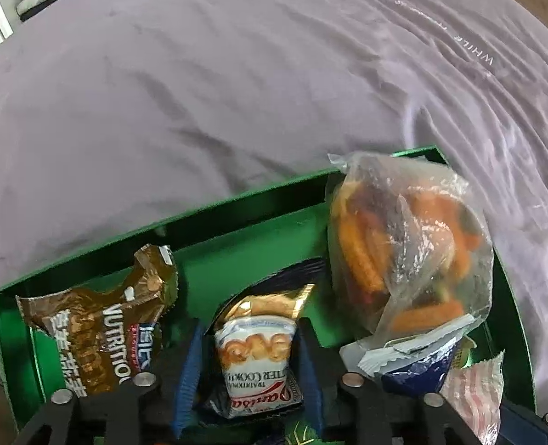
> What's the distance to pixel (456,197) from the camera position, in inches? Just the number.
4.0
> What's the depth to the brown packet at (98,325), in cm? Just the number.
9.2
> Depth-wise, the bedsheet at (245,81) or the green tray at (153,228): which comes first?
green tray
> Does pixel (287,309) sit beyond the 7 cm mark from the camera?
Yes.
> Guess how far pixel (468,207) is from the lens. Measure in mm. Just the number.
102
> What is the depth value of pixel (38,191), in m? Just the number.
0.149
